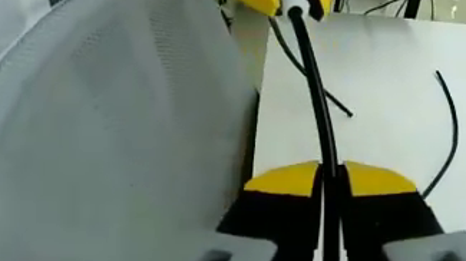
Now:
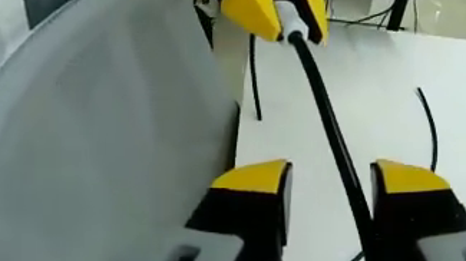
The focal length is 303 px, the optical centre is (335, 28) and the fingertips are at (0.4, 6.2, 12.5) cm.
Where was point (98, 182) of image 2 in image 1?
[114, 166]
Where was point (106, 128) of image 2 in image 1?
[124, 109]
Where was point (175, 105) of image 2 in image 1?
[195, 90]
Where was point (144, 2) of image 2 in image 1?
out of view
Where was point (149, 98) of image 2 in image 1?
[169, 82]
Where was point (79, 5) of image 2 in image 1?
out of view
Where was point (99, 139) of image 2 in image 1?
[117, 121]
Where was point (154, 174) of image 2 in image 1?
[172, 161]
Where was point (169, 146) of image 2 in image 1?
[189, 133]
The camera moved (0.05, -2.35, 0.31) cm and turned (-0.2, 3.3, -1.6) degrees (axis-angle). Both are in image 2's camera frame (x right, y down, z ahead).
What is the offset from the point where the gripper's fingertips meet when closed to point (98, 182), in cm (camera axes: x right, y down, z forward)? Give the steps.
Match in image 1: (114, 166)
Lens distortion: too large to triangulate
Depth ≈ 16.1 cm
Right of the camera ≈ -19.0 cm
Down from the camera ≈ 12.4 cm
From the fingertips = (right, down, depth) - fingertips = (-19.0, 12.4, 16.1) - (0.4, 6.2, 12.5) = (-19.4, 6.2, 3.6) cm
If I closed now, would that point be between the fingertips? no
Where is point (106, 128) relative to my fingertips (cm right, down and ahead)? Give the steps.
Match in image 1: (124, 109)
Lens distortion: too large to triangulate
Depth ≈ 19.0 cm
Right of the camera ≈ -19.2 cm
Down from the camera ≈ 8.4 cm
From the fingertips = (right, down, depth) - fingertips = (-19.2, 8.4, 19.0) - (0.4, 6.2, 12.5) = (-19.6, 2.2, 6.5) cm
If I closed now, would that point be between the fingertips? no
